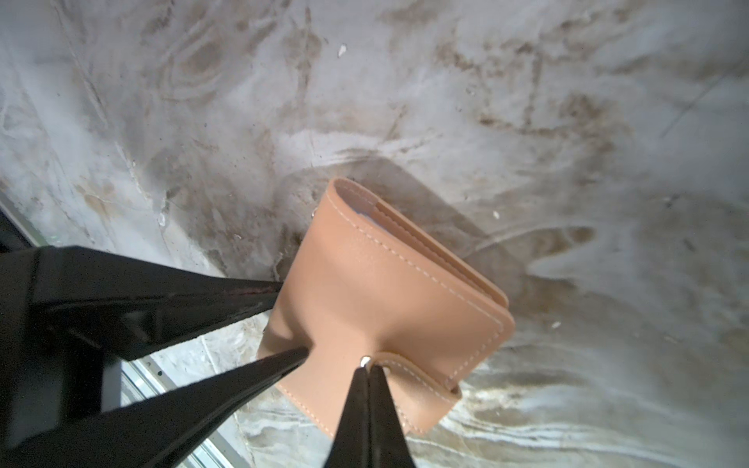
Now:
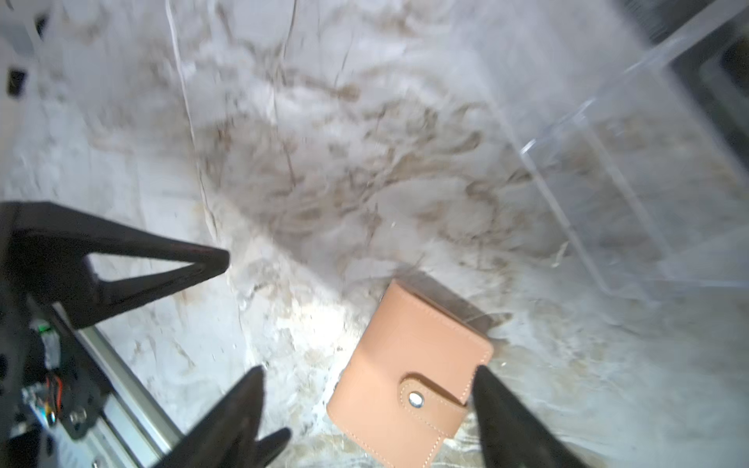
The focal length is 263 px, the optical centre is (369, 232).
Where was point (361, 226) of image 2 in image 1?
[286, 66]
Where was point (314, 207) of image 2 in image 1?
[208, 40]
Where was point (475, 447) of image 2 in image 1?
[484, 435]
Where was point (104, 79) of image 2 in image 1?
out of view
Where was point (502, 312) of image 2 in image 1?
[570, 226]
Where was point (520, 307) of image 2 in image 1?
[618, 214]
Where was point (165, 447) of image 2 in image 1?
[142, 368]
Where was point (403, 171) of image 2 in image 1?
out of view
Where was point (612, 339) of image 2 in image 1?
out of view
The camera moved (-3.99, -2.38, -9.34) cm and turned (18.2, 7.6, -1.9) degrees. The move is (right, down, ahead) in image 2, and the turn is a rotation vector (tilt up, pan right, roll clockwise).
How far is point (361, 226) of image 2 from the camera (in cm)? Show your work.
In image 1: (286, 66)
Lens distortion: small, but non-square pixels can throw off triangulation
Estimated depth ~ 20.7 cm
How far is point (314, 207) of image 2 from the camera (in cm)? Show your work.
In image 1: (208, 40)
Lens distortion: small, but non-square pixels can throw off triangulation
Estimated depth ~ 21.9 cm
